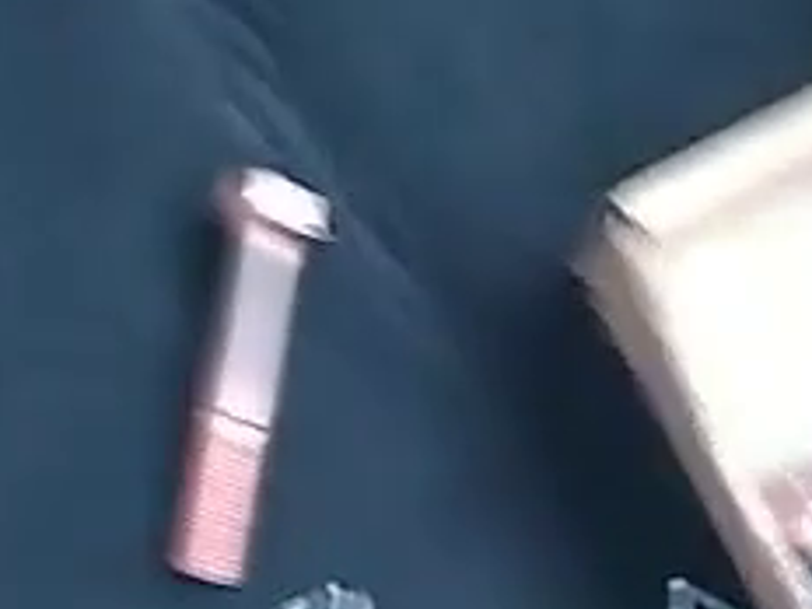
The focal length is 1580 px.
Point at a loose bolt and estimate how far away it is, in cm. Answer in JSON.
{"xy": [229, 428], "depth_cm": 30.6}
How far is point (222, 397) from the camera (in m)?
0.307
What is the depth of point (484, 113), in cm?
32.2
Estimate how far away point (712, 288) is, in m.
0.323
